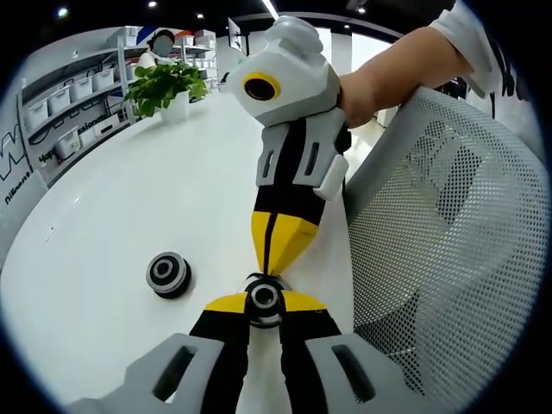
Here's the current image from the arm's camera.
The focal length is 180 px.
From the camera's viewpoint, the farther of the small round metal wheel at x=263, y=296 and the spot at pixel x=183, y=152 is the spot at pixel x=183, y=152.
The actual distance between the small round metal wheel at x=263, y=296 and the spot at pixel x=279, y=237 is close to 2 in.
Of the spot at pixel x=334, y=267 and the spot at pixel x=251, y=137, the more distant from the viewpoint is the spot at pixel x=251, y=137.
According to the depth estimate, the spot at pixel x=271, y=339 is 4 in from the camera.
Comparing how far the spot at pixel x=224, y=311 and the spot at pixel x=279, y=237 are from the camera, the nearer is the spot at pixel x=224, y=311.
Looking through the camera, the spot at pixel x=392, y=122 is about 7 in away.
